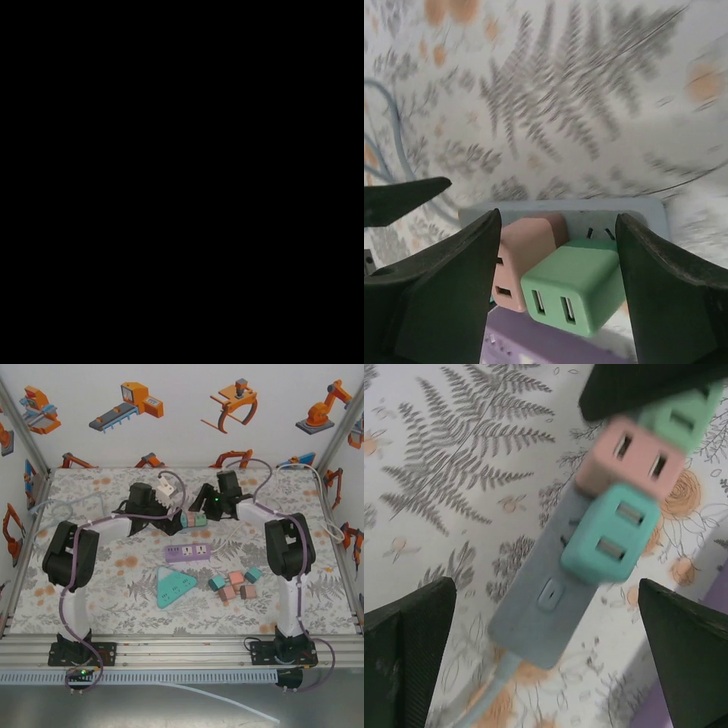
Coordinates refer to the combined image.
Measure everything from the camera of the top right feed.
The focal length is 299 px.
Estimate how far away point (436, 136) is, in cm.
30.0
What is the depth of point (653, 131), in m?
0.160
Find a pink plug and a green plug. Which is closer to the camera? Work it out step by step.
Pink plug: at (520, 258), depth: about 14.9 cm
Green plug: at (571, 288), depth: about 12.4 cm
Comparison: 12.4 < 14.9
Answer: green plug
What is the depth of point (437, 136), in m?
0.299
